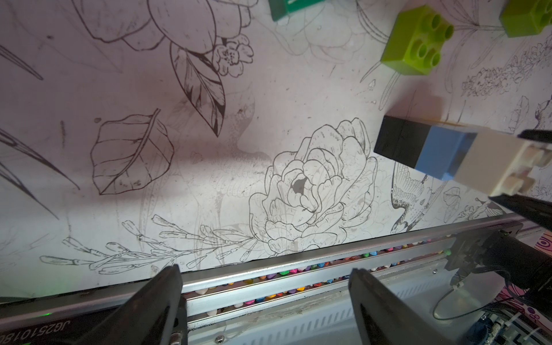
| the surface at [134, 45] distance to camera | 10 centimeters |
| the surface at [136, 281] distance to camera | 15 centimeters |
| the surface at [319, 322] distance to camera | 26 centimeters |
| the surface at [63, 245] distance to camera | 12 centimeters |
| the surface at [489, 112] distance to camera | 22 centimeters |
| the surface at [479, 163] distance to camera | 12 centimeters |
